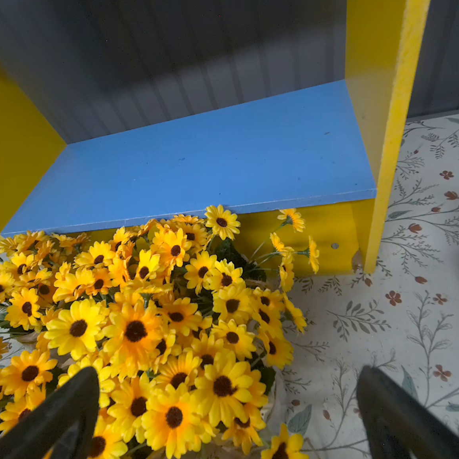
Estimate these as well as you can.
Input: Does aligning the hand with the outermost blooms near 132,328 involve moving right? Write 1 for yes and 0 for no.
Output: 0
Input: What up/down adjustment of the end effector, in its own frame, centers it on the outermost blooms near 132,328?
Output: down: 4.4 cm
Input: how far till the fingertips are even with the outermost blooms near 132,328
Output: about 6.7 cm
